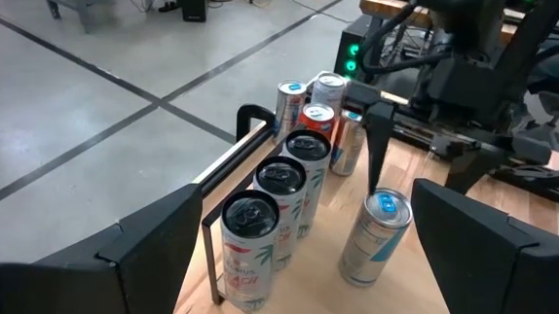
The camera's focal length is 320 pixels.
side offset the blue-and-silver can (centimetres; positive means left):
-10.4
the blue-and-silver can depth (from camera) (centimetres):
34.3
